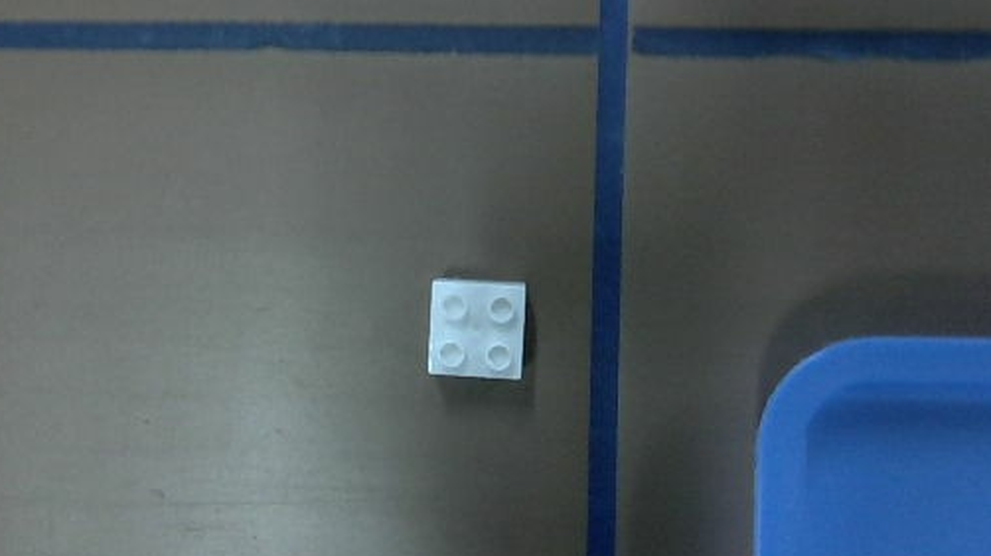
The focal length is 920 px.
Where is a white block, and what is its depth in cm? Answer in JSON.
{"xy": [474, 316], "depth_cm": 31.9}
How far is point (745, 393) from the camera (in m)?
0.323
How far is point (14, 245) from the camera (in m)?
0.338
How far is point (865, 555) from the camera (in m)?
0.321
